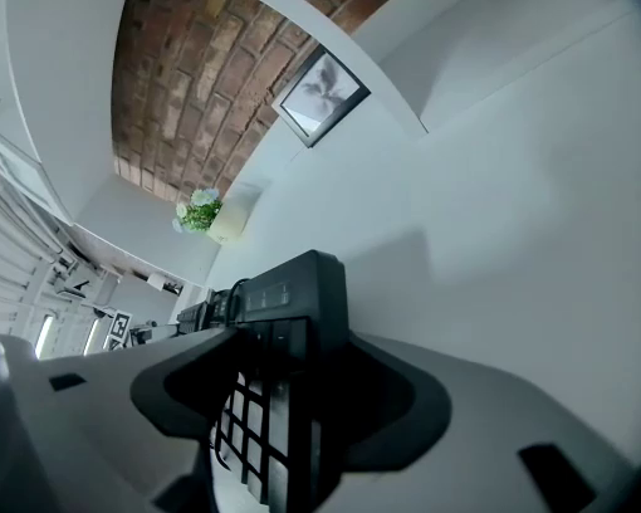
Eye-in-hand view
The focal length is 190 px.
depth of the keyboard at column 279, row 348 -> 0.09 m
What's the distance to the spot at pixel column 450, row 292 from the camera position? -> 0.09 m
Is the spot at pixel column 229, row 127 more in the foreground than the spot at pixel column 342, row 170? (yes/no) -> No
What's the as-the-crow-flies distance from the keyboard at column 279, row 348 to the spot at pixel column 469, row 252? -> 0.11 m
